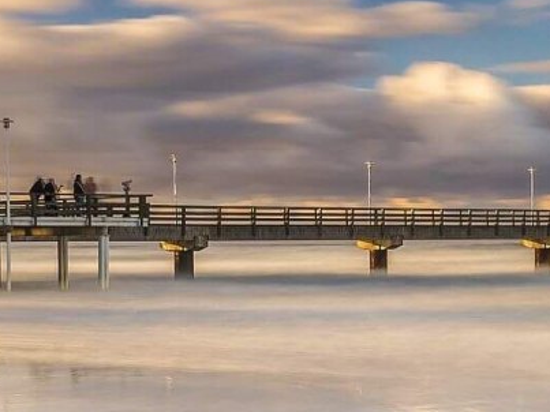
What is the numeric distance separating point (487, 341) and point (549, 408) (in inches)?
358

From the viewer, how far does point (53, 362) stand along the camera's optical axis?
59.9ft

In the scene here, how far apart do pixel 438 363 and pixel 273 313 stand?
39.4ft

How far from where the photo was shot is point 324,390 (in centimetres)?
1558

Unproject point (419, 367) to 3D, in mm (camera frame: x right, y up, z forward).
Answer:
(1936, -2168, 18615)

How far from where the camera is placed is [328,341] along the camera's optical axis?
75.7ft

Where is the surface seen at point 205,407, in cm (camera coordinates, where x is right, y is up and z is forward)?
(-71, -203, 1390)

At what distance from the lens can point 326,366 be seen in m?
18.7

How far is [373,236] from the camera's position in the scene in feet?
182

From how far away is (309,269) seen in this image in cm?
6178

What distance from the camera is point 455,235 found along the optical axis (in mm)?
58305

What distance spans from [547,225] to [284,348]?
138 ft

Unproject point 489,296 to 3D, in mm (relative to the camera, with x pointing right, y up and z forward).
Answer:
(6154, -2594, 39823)

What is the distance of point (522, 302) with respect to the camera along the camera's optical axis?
37.1 m

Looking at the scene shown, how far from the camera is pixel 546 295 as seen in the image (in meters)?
41.0
